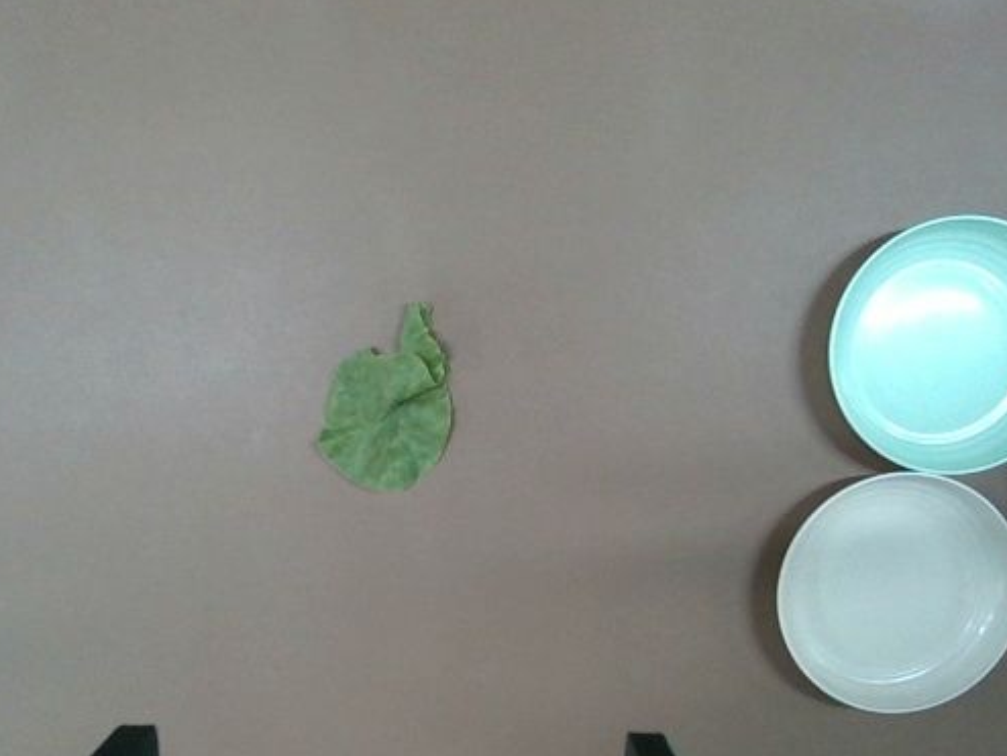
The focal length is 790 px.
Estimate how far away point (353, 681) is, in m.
0.67
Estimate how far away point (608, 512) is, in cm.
64.7
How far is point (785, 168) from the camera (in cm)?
61.6
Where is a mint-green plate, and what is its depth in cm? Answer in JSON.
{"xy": [961, 343], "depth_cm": 62.3}
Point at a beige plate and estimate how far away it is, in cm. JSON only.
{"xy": [904, 594], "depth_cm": 64.5}
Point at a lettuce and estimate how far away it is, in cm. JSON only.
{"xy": [390, 408], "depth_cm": 63.4}
